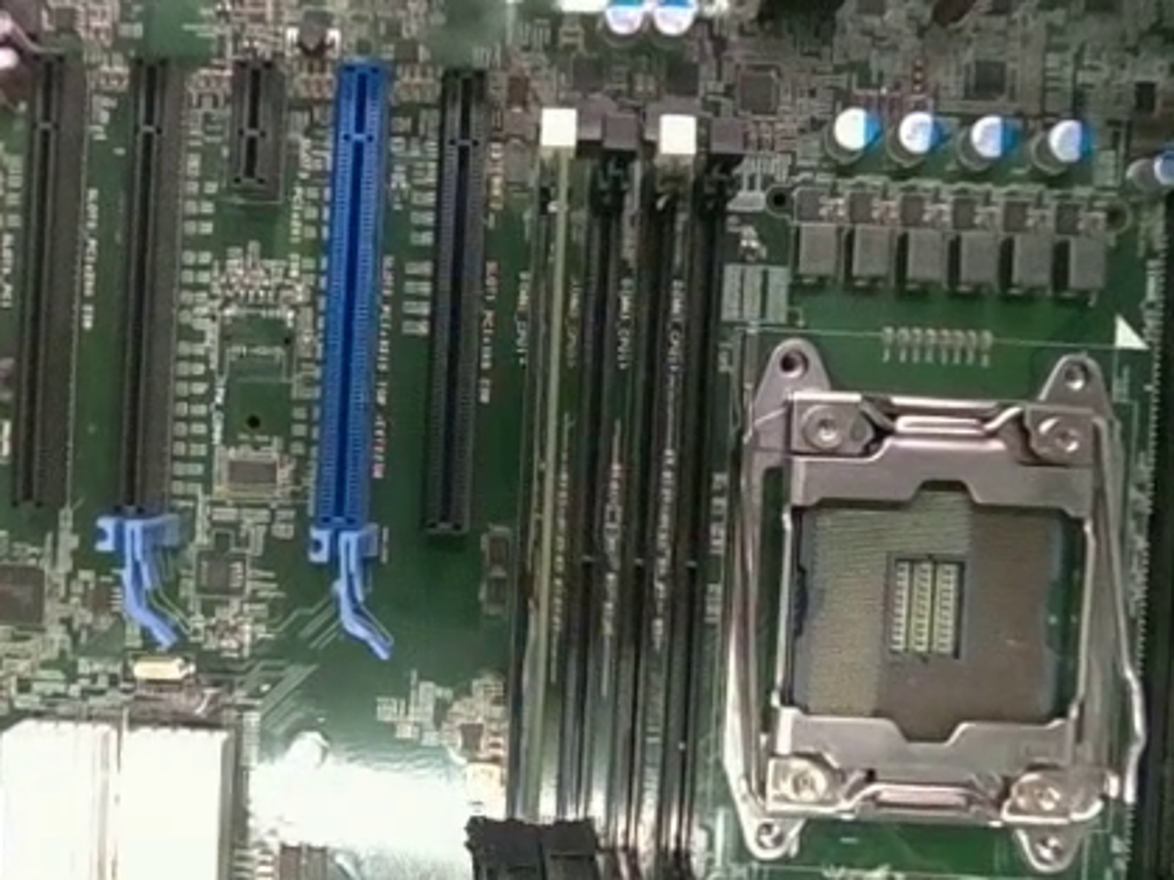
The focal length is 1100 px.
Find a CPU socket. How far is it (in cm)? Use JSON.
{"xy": [926, 638], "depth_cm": 21.6}
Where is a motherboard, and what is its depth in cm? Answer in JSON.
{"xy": [560, 339], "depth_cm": 21.9}
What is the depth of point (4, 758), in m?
0.214
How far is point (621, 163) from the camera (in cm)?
20.4
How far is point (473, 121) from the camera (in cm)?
21.4
